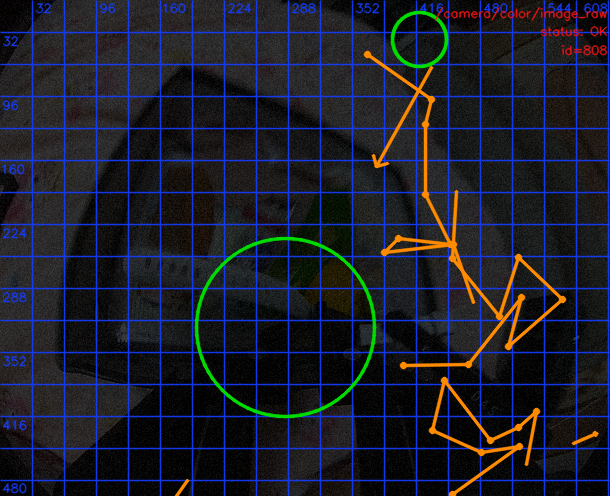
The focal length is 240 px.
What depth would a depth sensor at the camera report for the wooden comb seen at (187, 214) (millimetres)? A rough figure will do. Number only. 168
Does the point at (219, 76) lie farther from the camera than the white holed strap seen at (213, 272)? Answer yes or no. yes
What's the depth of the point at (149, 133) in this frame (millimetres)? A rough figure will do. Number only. 141
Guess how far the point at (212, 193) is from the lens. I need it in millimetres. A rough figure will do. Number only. 190
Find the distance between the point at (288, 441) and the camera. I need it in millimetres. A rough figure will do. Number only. 165
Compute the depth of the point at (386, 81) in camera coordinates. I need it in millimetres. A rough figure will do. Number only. 542
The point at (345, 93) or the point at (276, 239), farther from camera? point at (345, 93)
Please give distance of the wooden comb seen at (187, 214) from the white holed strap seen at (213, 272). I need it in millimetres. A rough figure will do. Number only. 113
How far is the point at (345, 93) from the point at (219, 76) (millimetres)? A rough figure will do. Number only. 360
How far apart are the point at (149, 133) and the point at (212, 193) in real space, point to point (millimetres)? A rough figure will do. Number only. 80
